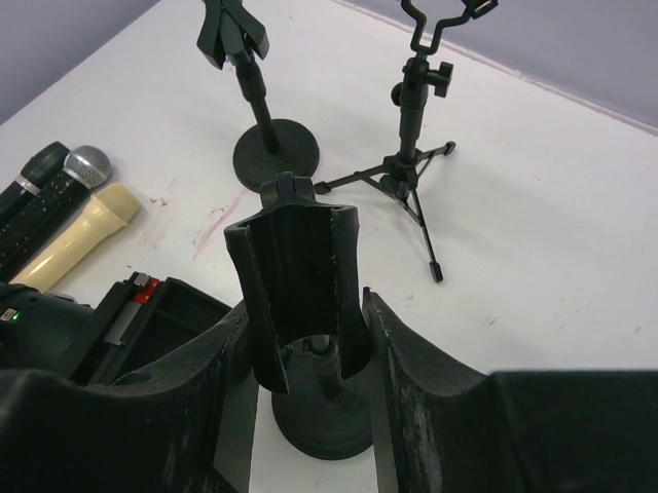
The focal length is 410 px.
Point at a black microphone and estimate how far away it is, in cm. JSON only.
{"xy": [39, 169], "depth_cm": 50.1}
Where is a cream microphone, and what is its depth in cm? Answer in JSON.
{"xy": [110, 207], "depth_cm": 46.3}
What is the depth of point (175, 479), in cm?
6.3
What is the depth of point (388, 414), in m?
0.079
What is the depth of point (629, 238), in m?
0.436
